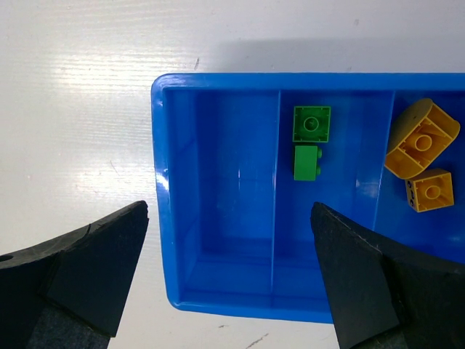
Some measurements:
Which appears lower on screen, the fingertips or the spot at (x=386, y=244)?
the spot at (x=386, y=244)

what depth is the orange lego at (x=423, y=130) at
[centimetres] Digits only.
23.2

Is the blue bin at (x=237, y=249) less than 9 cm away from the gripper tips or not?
no

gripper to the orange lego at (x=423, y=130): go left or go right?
right

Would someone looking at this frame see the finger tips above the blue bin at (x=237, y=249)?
yes

